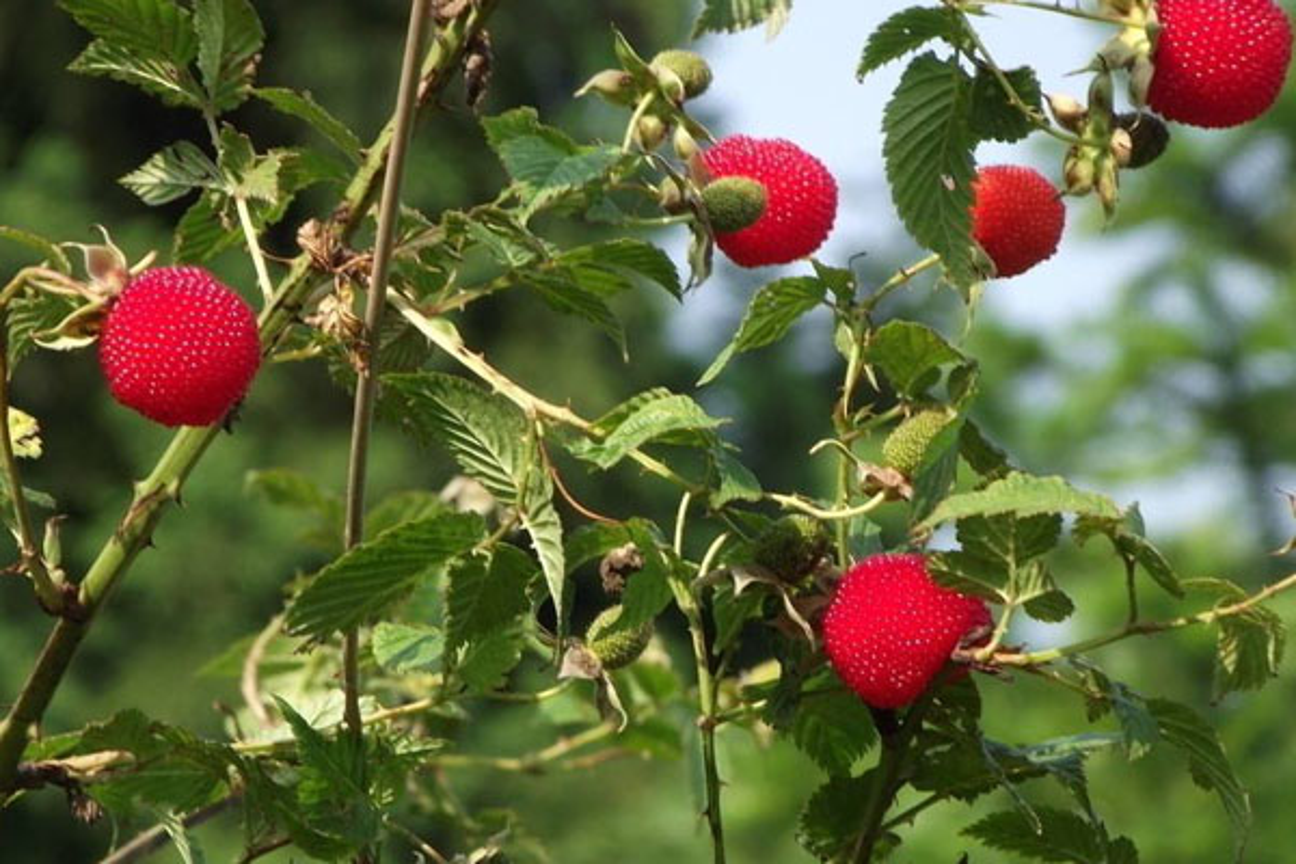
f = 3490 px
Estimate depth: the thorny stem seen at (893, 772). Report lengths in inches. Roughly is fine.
21

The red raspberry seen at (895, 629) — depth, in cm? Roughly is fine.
49

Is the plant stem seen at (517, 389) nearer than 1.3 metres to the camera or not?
yes

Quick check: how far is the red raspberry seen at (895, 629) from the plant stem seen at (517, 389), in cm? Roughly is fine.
7

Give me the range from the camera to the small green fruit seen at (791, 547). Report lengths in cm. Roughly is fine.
51

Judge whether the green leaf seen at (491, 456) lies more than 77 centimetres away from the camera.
no

